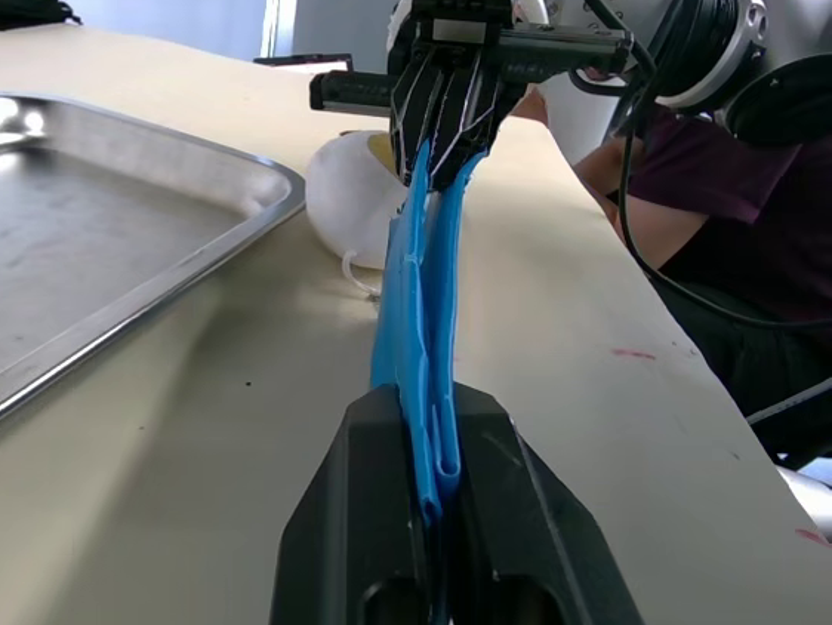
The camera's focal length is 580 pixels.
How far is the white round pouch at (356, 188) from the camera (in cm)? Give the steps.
Actual size ≈ 7.0 cm
Edges: (356, 131), (356, 285)
Size in pixels = 285 - 131 = 154 px
Depth = focal length * actual size / size in pixels = 580 * 7.0 / 154 = 26.4 cm
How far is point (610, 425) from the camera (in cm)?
21.3
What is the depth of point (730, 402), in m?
0.241
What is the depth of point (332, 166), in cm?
25.5
